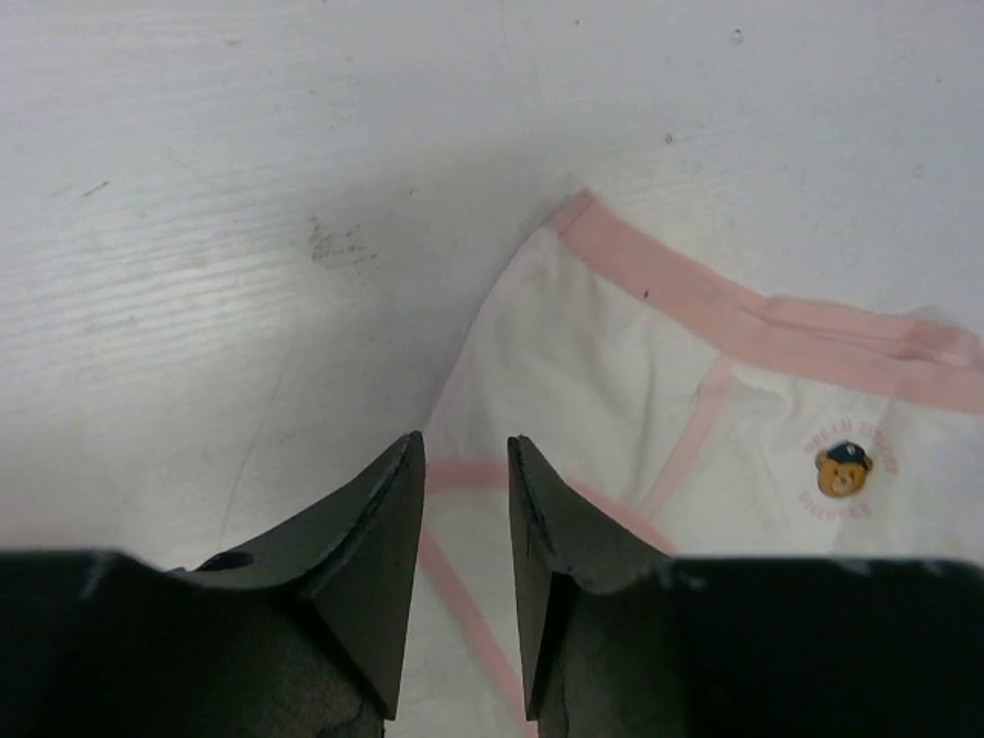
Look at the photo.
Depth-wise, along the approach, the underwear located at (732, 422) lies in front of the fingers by 4.0 cm.
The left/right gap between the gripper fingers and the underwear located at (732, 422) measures 8.9 cm right.
